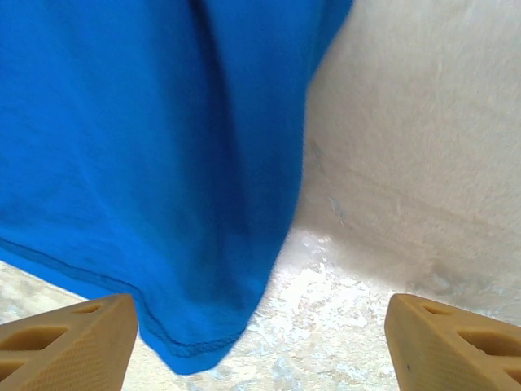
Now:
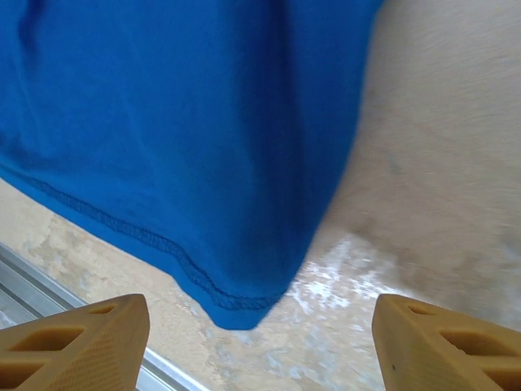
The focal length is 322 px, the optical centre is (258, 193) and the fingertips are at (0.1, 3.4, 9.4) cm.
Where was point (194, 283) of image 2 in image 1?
[150, 333]
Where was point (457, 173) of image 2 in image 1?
[393, 214]
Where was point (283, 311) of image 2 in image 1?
[250, 345]
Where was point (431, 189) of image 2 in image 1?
[372, 228]
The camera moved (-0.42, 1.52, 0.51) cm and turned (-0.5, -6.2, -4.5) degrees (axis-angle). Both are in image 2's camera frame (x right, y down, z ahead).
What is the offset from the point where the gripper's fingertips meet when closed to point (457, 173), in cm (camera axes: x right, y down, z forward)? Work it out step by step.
In image 1: (393, 214)
Lens distortion: small
Corrected for the turn = (393, 214) rotated by (0.5, 6.2, 4.5) degrees = (434, 225)
Shift in y = 225 − 173 = 52 px
Pixels from centre = 225 − 193 = 32 px
Depth = (focal length × move down − pixels from centre × move ahead) / shift = (322 × 1.52 − 32 × 0.51) / 52 = (489.44 − 16.32) / 52 = 473.12 / 52 = 9.1 cm
Right of the camera = (x − centre x) × depth / focal length = (457 − 258) × 9.1 / 322 = 5.6 cm
Down from the camera = (y − centre y) × depth / focal length = (173 − 193) × 9.1 / 322 = -0.6 cm
Offset = (right, down, depth) − fingertips = (5.6, -0.6, 9.1) − (0.1, 3.4, 9.4) = (5.5, -4.0, -0.3) cm
Between the fingers? no
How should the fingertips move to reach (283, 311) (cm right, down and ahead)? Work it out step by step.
In image 1: (250, 345)
Lens distortion: small
Corrected for the turn = (250, 345) rotated by (0.5, 6.2, 4.5) degrees = (273, 342)
Shift in y = 342 − 311 = 31 px
Pixels from centre = 342 − 193 = 149 px
Depth = (focal length × move down − pixels from centre × move ahead) / shift = (322 × 1.52 − 149 × 0.51) / 31 = (489.44 − 75.99) / 31 = 413.45 / 31 = 13.3 cm
Right of the camera = (x − centre x) × depth / focal length = (283 − 258) × 13.3 / 322 = 1.0 cm
Down from the camera = (y − centre y) × depth / focal length = (311 − 193) × 13.3 / 322 = 4.9 cm
Offset = (right, down, depth) − fingertips = (1.0, 4.9, 13.3) − (0.1, 3.4, 9.4) = (0.9, 1.5, 3.9) cm
Between the fingers? no
